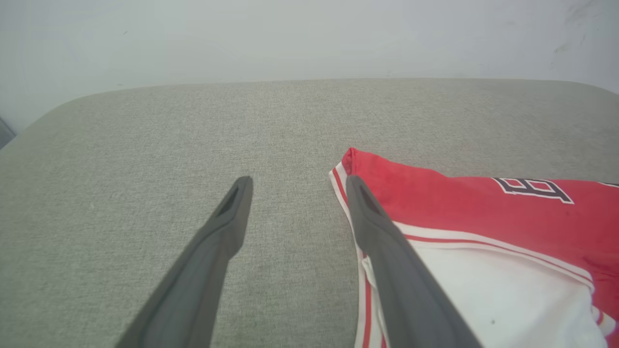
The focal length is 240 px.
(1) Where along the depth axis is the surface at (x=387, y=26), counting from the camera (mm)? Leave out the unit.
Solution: 509
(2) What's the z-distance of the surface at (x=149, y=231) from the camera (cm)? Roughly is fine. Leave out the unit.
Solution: 18
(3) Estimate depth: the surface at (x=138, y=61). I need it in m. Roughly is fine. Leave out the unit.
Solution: 0.50
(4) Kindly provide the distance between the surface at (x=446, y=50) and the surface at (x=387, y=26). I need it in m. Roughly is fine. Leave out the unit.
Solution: 0.17
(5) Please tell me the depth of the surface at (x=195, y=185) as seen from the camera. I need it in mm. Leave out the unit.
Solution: 217
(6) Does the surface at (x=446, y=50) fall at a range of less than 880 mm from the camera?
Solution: yes
